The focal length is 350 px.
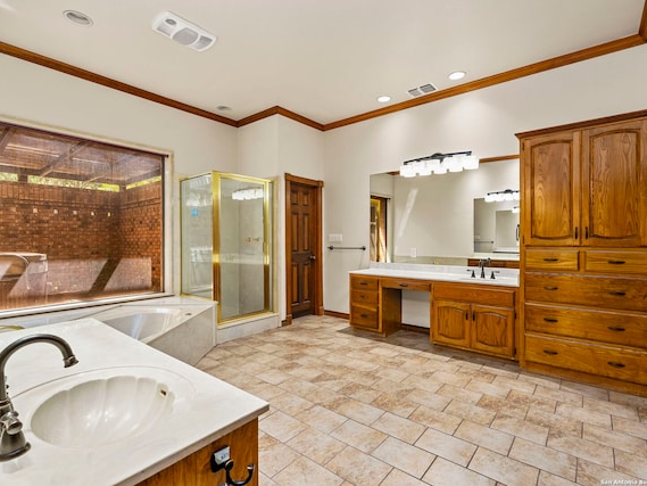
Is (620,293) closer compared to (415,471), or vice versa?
(415,471)

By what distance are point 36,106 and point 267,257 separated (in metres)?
2.81

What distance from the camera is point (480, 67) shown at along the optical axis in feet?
11.3

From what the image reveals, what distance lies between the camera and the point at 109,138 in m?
3.85

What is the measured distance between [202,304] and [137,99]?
2471mm

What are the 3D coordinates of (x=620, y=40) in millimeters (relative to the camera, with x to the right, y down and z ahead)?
(2571, -1753, 2921)

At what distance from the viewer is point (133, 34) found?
9.80ft

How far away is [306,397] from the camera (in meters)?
2.60

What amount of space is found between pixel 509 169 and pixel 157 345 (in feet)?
12.5

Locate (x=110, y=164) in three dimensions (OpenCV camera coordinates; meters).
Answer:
(-2.39, -0.88, 3.98)

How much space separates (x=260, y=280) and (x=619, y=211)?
3.86 m

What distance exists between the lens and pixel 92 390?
1.21 metres

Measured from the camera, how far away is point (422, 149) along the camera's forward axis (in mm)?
4236

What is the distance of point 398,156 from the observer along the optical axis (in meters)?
4.46

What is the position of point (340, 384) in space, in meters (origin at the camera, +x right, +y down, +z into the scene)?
(0.14, 1.15, 2.83)

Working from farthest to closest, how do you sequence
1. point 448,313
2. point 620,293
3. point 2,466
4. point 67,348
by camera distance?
1. point 448,313
2. point 620,293
3. point 67,348
4. point 2,466

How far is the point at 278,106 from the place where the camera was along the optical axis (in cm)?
456

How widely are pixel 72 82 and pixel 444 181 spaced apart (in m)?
4.12

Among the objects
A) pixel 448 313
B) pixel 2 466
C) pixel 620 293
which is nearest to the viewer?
pixel 2 466

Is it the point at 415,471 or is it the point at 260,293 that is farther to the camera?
the point at 260,293

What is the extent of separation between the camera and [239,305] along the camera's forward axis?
453 centimetres

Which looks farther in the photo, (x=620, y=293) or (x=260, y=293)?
(x=260, y=293)

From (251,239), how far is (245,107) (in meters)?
1.74
